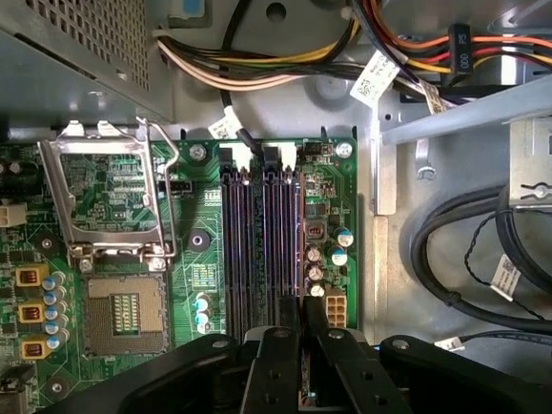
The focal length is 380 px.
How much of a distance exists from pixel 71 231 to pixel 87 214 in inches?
0.45

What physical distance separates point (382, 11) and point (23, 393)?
24.9 cm

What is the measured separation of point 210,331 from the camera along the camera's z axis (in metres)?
0.194

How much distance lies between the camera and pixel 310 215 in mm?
187

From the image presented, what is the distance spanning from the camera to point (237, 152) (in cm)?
17.1

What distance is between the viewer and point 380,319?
0.688 ft

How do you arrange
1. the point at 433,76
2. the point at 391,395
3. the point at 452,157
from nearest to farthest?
the point at 391,395, the point at 433,76, the point at 452,157

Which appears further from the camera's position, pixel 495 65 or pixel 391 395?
pixel 495 65

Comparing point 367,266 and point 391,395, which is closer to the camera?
point 391,395

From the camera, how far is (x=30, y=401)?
19.3cm

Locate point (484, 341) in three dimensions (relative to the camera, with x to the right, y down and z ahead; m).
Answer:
(0.117, 0.075, 0.210)

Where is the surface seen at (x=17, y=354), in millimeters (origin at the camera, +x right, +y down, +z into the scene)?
(-132, 75, 190)

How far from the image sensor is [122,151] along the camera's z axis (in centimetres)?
16.1

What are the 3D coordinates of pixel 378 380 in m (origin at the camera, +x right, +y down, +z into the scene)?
(0.024, 0.040, 0.088)

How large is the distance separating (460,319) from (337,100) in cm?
13.8

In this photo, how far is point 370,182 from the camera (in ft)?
0.650

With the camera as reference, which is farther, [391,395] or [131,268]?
[131,268]

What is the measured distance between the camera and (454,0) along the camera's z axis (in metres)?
0.140

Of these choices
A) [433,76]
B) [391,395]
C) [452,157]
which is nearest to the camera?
[391,395]

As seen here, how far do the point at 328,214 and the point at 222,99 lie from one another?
0.077 metres

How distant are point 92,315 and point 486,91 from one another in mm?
218

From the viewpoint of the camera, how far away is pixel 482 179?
0.204 m

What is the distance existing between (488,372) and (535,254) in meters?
0.150
